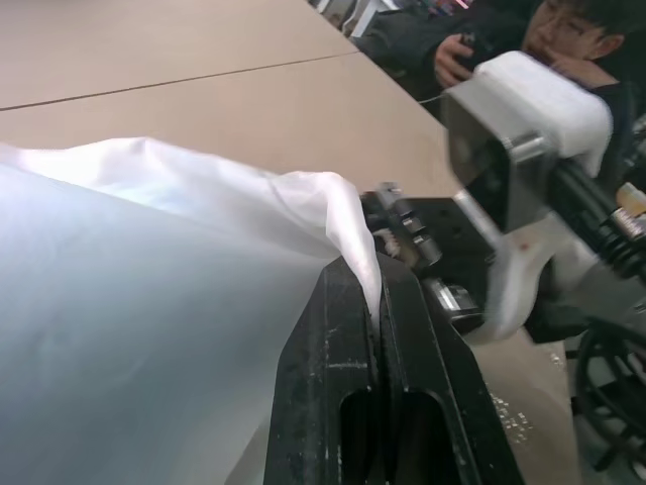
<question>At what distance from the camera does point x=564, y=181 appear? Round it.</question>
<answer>Somewhere near 0.10 m.</answer>
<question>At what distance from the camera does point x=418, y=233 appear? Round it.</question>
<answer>Somewhere near 0.14 m.</answer>
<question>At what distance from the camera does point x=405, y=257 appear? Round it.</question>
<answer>Somewhere near 0.15 m.</answer>
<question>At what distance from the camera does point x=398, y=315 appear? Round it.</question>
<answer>Somewhere near 0.07 m.</answer>
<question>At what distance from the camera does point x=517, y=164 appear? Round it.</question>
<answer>Somewhere near 0.10 m.</answer>
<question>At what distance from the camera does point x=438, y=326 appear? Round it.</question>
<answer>Somewhere near 0.07 m.</answer>
